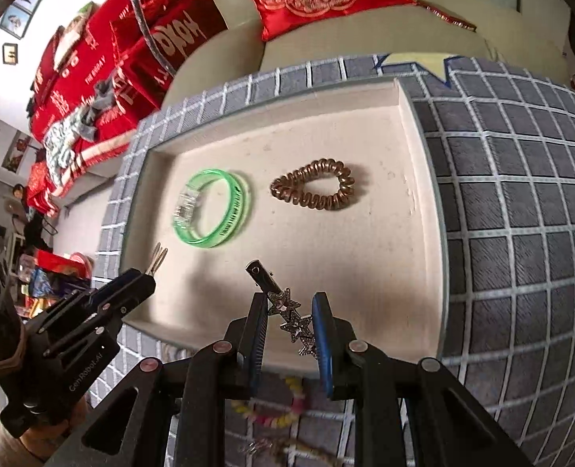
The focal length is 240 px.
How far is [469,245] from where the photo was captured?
134 mm

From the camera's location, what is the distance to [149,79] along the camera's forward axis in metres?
0.565

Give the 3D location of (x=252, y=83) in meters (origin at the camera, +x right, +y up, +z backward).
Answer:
(-0.045, 0.191, -0.266)

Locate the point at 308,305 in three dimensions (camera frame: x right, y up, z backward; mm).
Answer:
(15, -50, -165)

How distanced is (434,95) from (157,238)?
1.059 feet

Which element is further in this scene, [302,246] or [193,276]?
[193,276]

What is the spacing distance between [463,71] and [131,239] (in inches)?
16.11

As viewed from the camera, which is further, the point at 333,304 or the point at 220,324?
the point at 220,324

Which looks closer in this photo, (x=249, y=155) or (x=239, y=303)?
(x=239, y=303)

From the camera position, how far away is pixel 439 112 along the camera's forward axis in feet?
0.541

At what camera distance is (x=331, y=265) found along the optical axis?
0.545 feet

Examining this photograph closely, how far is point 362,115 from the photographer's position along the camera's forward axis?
190 millimetres

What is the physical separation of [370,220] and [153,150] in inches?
10.38

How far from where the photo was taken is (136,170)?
1.069ft

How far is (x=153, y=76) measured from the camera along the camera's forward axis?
0.561 meters

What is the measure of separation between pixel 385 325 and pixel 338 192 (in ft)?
0.318

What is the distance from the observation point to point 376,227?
0.530 feet

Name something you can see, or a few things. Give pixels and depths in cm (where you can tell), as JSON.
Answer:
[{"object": "shallow cream tray", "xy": [374, 247], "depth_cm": 15.9}, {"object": "star-studded hair clip", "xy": [291, 314], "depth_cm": 12.4}, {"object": "braided cord bracelet", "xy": [307, 460]}, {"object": "bronze spiral hair tie", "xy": [315, 189]}, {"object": "green bangle", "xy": [212, 209]}]
